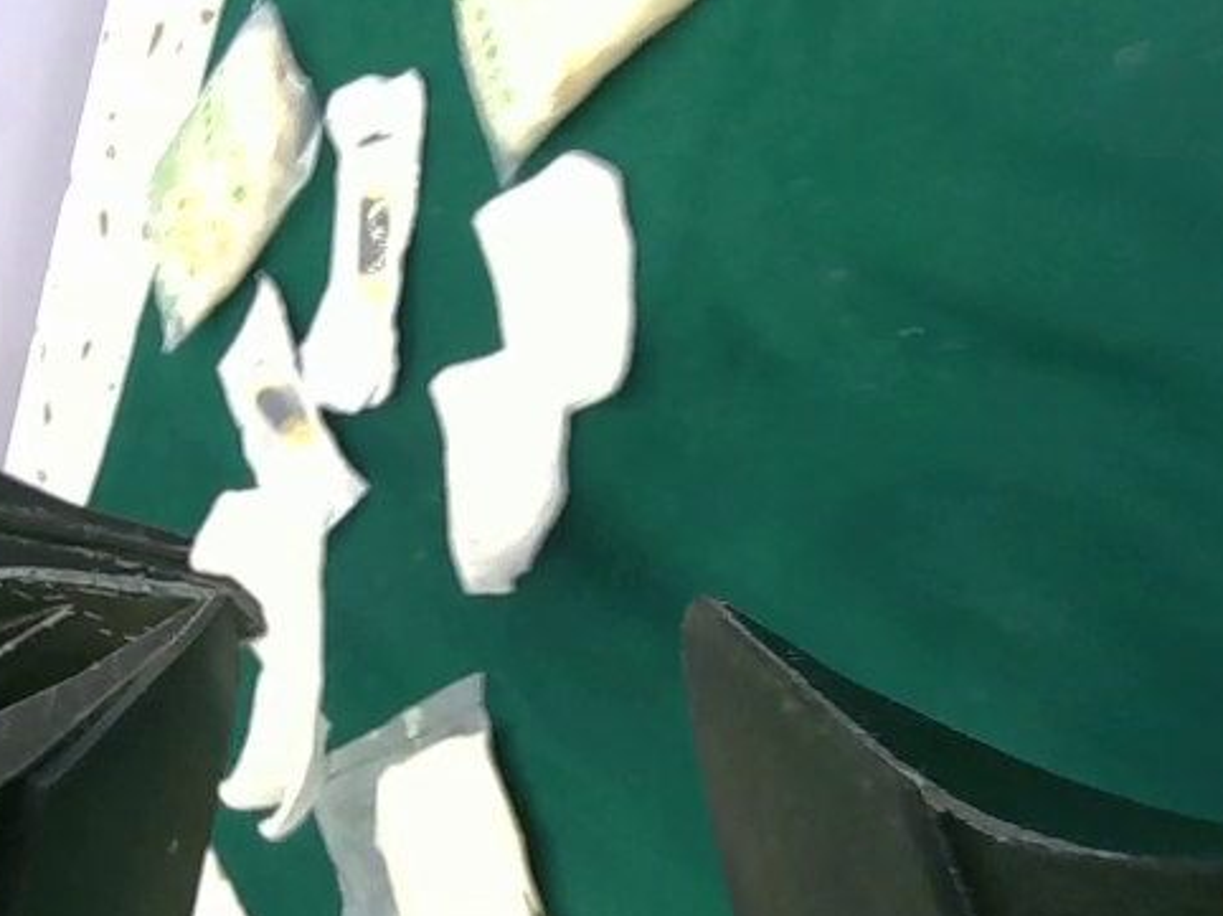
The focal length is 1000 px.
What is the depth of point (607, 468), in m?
0.263
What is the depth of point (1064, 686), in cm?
17.9
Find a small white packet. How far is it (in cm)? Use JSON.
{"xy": [379, 115], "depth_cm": 34.0}
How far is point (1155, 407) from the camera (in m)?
0.170
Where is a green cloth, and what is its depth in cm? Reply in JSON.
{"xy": [937, 414], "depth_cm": 19.8}
